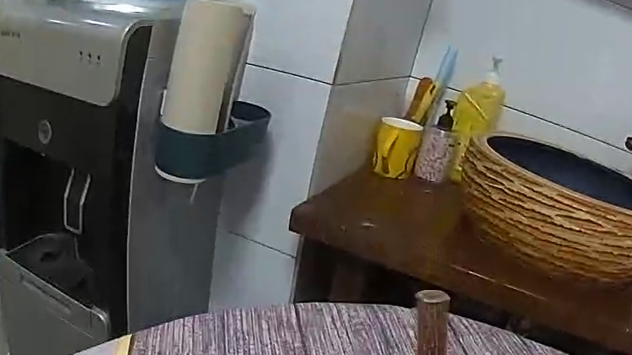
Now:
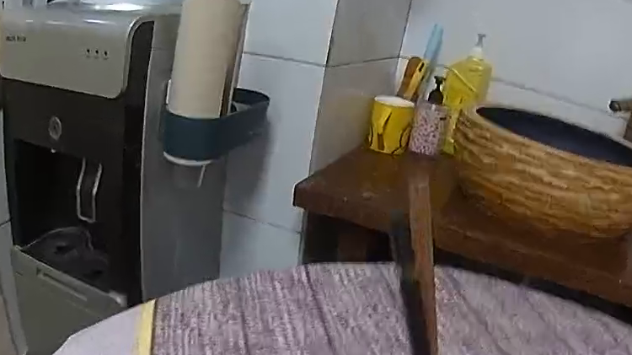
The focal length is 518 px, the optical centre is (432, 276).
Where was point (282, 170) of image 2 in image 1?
[281, 190]
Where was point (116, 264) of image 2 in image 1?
[102, 277]
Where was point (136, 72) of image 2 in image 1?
[130, 79]
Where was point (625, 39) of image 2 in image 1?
out of view
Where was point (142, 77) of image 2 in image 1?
[136, 85]
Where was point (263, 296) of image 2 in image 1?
[248, 337]
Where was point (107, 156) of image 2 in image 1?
[96, 166]
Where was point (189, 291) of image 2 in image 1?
[168, 326]
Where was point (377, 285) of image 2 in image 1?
[371, 330]
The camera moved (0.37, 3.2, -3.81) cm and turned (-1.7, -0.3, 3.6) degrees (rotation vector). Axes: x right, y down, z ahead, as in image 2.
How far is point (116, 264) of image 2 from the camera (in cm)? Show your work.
In image 1: (102, 277)
Lens distortion: too large to triangulate
Estimated depth ≈ 67.0 cm
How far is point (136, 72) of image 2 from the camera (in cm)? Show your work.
In image 1: (130, 79)
Lens distortion: too large to triangulate
Estimated depth ≈ 53.1 cm
